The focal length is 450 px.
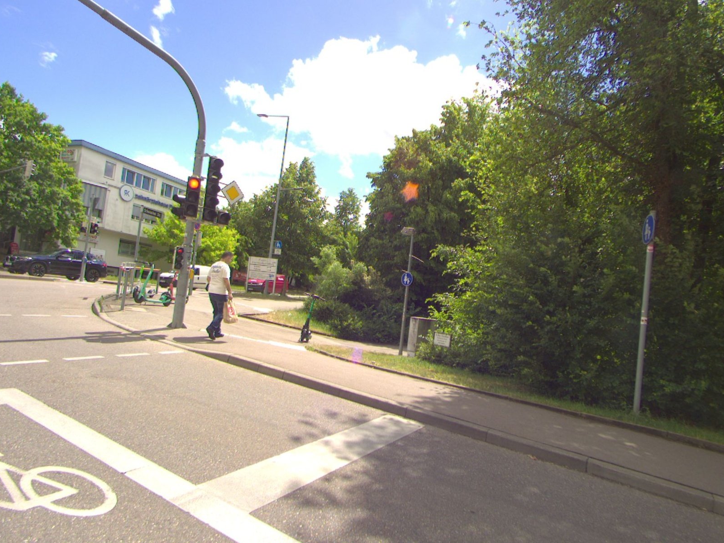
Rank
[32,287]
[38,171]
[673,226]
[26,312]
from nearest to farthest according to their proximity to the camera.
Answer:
[673,226], [26,312], [32,287], [38,171]

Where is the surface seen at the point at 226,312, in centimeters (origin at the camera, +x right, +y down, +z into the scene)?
(-263, 78, 871)

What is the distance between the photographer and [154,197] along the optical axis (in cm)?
4527

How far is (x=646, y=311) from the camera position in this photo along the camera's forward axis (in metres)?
6.32

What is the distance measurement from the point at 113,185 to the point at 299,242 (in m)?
24.5

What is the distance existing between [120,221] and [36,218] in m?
12.6

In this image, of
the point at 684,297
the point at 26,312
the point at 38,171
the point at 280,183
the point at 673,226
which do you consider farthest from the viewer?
the point at 38,171

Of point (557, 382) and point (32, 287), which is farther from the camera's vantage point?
point (32, 287)

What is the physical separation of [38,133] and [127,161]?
1154 centimetres

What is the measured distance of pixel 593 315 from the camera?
768cm

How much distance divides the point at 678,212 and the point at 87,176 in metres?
42.8

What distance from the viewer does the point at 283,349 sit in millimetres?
8978

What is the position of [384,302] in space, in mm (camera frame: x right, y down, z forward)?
(1047, 1401, 20529)

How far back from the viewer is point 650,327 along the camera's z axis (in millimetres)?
6819

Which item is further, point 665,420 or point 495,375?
point 495,375

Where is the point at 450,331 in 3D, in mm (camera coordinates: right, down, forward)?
(2640, 1719, 13273)

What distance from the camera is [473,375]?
9966mm

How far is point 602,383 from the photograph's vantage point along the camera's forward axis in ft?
24.1

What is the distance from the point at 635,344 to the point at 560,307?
1326mm

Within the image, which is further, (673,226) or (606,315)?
(673,226)

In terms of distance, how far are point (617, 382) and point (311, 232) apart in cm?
2211

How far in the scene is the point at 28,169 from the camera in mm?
25295

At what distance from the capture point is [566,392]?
7.90 metres
